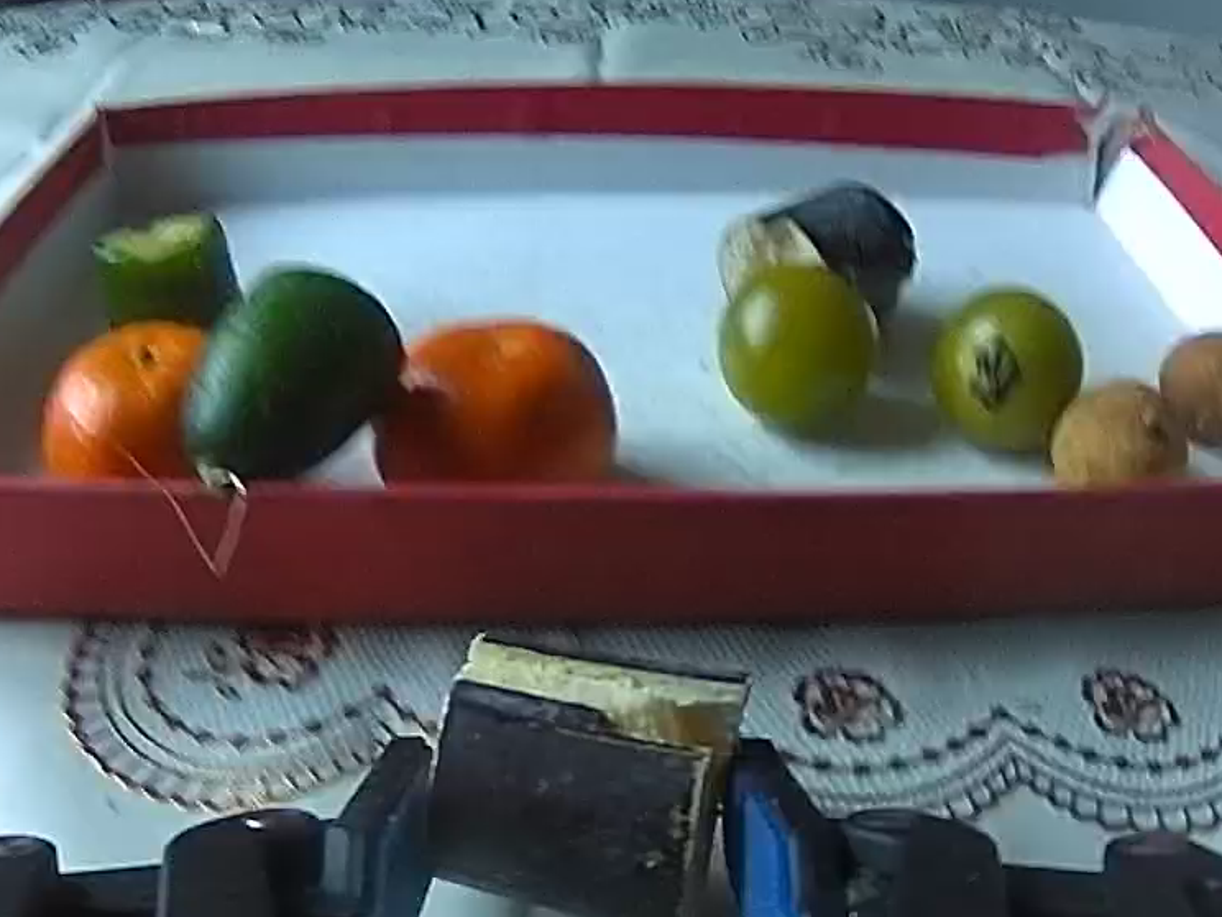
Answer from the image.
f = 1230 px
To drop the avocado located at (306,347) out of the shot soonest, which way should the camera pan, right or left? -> right
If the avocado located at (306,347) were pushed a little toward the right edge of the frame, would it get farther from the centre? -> no
